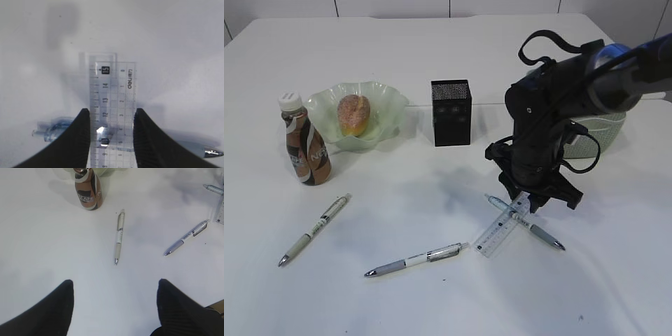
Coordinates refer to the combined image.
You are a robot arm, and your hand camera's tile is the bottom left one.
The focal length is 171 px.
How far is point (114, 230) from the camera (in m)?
0.434
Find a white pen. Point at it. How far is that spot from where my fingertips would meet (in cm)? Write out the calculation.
Where the fingertips would meet: pixel (115, 291), depth ~ 12.0 cm
White pen: pixel (119, 236), depth ~ 42.1 cm
Ahead = object depth - fingertip depth = 42.1 - 12.0 = 30.1 cm
Right of the fingertips ~ 1.5 cm
Down from the fingertips ~ -5.6 cm
Straight-line distance = sqrt(ahead**2 + right**2 + down**2) = sqrt(30.1**2 + 1.5**2 + (-5.6)**2) = 30.7 cm
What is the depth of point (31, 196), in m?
0.467
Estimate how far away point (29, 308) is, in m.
0.385
